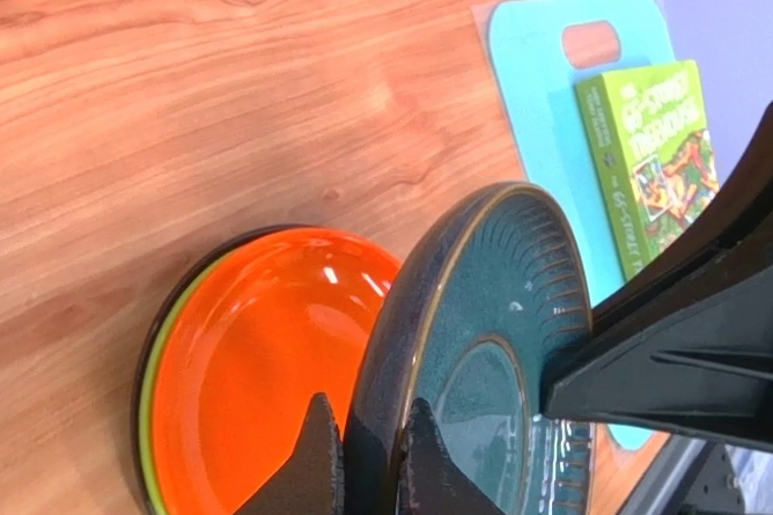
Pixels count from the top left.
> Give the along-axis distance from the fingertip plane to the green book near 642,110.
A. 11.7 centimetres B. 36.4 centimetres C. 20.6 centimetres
B
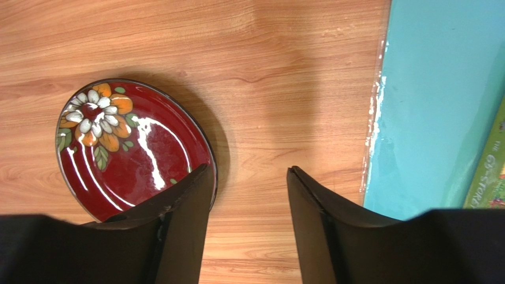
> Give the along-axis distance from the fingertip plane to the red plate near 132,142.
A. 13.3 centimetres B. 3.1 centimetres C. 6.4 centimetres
C
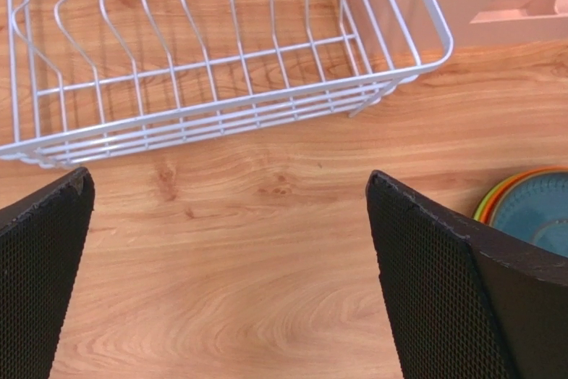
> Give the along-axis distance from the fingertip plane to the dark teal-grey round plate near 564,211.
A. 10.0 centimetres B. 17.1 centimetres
A
